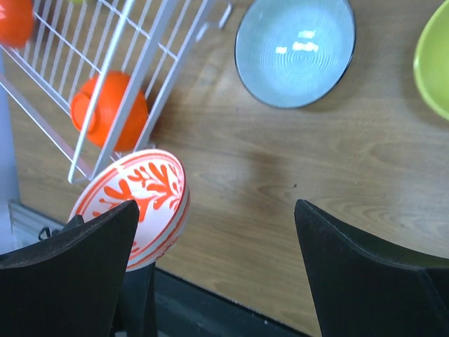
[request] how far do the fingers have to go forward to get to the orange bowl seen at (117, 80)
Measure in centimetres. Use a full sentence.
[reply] To be level with the orange bowl seen at (117, 80), the gripper must still advance 23.2 centimeters.
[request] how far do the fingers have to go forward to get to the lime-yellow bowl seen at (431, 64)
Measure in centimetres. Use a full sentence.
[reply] To be level with the lime-yellow bowl seen at (431, 64), the gripper must still advance 12.3 centimeters.
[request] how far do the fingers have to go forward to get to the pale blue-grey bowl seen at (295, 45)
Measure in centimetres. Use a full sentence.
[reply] To be level with the pale blue-grey bowl seen at (295, 45), the gripper must still advance 19.7 centimeters.
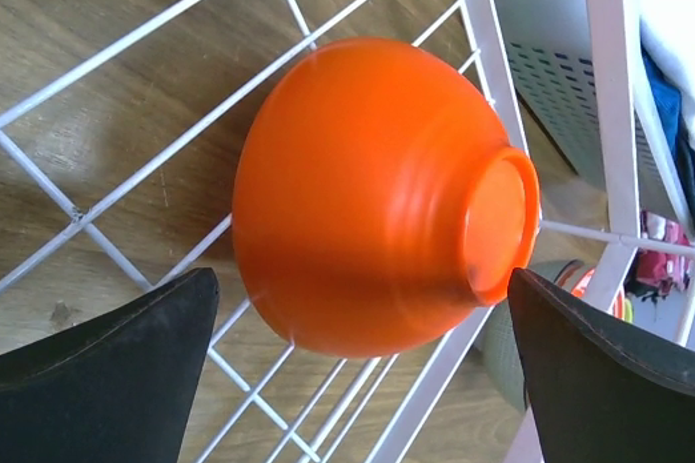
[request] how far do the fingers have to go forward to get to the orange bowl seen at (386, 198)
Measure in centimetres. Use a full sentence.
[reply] To be level with the orange bowl, the gripper must still advance 0.8 centimeters.
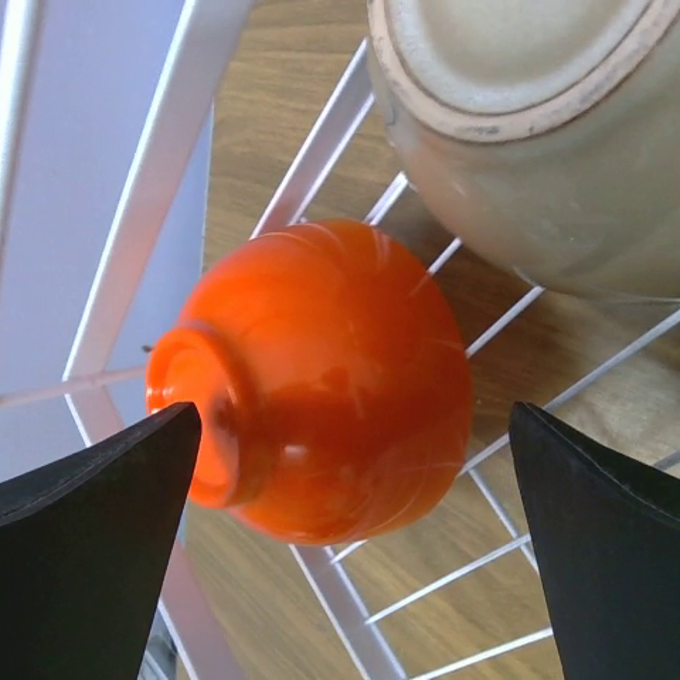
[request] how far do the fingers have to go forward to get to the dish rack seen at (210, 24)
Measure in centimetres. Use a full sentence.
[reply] To be level with the dish rack, the gripper must still advance 5.0 centimeters.
